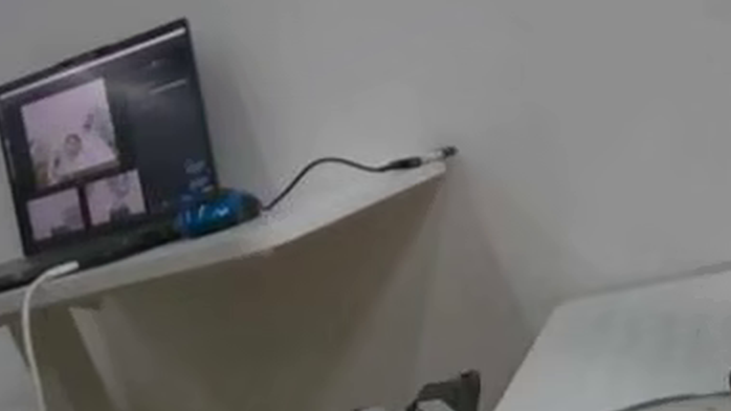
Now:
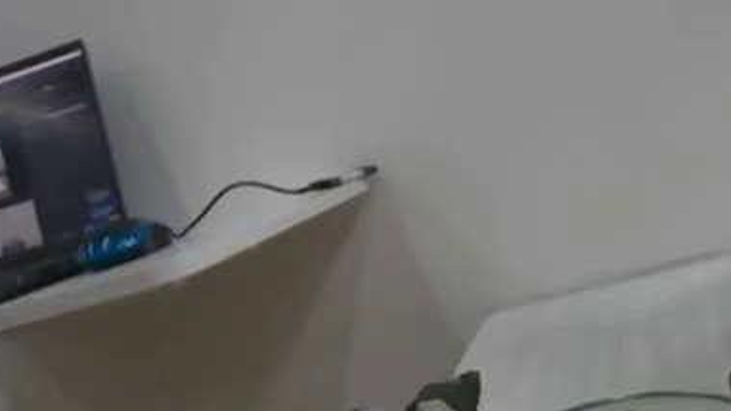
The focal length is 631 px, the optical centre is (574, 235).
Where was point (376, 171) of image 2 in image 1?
[454, 152]
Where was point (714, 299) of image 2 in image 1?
out of view
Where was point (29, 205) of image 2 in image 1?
[134, 174]
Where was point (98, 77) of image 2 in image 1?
[199, 53]
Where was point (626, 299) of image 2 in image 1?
[704, 293]
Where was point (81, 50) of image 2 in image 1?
[185, 28]
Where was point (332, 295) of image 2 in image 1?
[406, 274]
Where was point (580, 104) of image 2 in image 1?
[665, 90]
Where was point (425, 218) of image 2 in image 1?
[501, 202]
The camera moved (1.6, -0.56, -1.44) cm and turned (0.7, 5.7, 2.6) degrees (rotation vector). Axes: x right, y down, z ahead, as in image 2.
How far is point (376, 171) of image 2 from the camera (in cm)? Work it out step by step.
Match in image 1: (454, 152)
Lens distortion: small
Without the rotation = (454, 152) rotated by (-0.7, -5.7, -2.6) degrees = (384, 165)
Disparity in x = 384 - 376 = 8 px, too small to triangulate
Depth ≈ 78.5 cm
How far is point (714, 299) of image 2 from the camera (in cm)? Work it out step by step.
Match in image 1: out of view, so can't triangulate
Depth ≈ 64.3 cm
